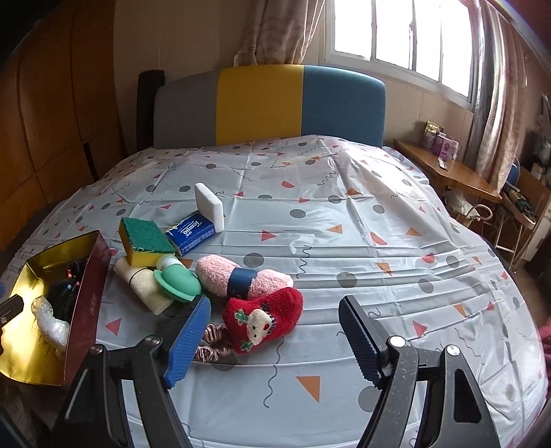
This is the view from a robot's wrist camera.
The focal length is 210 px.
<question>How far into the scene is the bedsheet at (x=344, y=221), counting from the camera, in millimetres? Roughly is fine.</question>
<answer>388</answer>
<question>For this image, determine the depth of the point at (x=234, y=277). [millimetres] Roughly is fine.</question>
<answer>247</answer>
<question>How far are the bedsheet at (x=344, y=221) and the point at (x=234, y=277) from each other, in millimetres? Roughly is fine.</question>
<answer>244</answer>
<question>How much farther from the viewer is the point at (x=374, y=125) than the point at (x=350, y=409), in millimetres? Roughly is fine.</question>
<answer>593</answer>
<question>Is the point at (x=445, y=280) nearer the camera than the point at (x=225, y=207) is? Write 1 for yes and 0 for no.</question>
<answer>1</answer>
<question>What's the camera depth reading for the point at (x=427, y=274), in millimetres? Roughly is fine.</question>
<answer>289</answer>
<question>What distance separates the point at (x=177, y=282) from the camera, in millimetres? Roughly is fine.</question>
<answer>222</answer>
